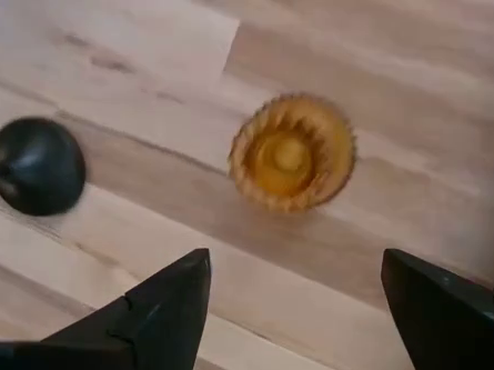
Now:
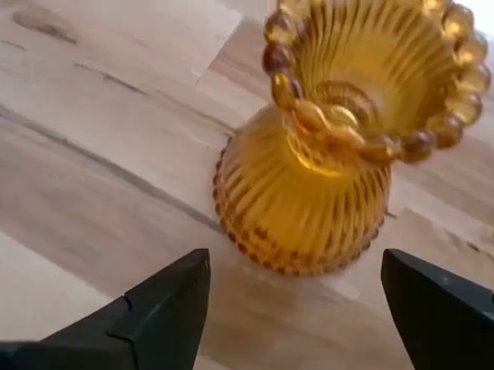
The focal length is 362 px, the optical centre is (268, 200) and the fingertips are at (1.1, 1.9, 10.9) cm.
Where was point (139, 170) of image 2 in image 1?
[191, 152]
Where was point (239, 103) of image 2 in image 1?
[246, 97]
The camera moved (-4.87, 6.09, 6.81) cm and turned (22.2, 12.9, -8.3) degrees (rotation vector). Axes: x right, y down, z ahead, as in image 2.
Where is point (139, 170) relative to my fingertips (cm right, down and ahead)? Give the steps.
Match in image 1: (191, 152)
Lens distortion: small
With the camera's turn undone = (191, 152) rotated by (-22.2, -12.9, 8.3) degrees = (95, 278)
Parallax in y = 278 − 170 = 108 px
Pixels from centre = 278 − 200 = 78 px
Depth = (focal length × move down − pixels from centre × move ahead) / parallax = (362 × 6.09 − 78 × 6.81) / 108 = (2204.58 − 531.18) / 108 = 1673.4 / 108 = 15.5 cm
Right of the camera = (x − centre x) × depth / focal length = (139 − 268) × 15.5 / 362 = -5.5 cm
Down from the camera = (y − centre y) × depth / focal length = (170 − 200) × 15.5 / 362 = -1.3 cm
From the fingertips = (right, down, depth) − fingertips = (-5.5, -1.3, 15.5) − (1.1, 1.9, 10.9) = (-6.6, -3.2, 4.6) cm
Would the fingertips close on that exact spot? no
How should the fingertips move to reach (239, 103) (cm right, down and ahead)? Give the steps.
Match in image 1: (246, 97)
Lens distortion: small
With the camera's turn undone = (246, 97) rotated by (-22.2, -12.9, 8.3) degrees = (168, 231)
Parallax in y = 231 − 103 = 128 px
Pixels from centre = 231 − 200 = 31 px
Depth = (focal length × move down − pixels from centre × move ahead) / parallax = (362 × 6.09 − 31 × 6.81) / 128 = (2204.58 − 211.11) / 128 = 1993.47 / 128 = 15.6 cm
Right of the camera = (x − centre x) × depth / focal length = (239 − 268) × 15.6 / 362 = -1.2 cm
Down from the camera = (y − centre y) × depth / focal length = (103 − 200) × 15.6 / 362 = -4.2 cm
From the fingertips = (right, down, depth) − fingertips = (-1.2, -4.2, 15.6) − (1.1, 1.9, 10.9) = (-2.3, -6.1, 4.7) cm
Would the fingertips close on that exact spot? no
